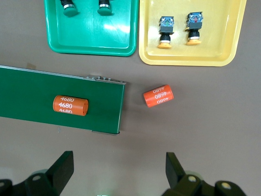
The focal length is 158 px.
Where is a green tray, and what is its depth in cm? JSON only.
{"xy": [90, 45], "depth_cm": 46.4}
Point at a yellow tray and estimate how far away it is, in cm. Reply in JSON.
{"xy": [191, 57], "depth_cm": 45.8}
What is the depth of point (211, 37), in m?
0.442
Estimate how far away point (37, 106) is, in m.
0.452
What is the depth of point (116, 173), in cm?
59.1
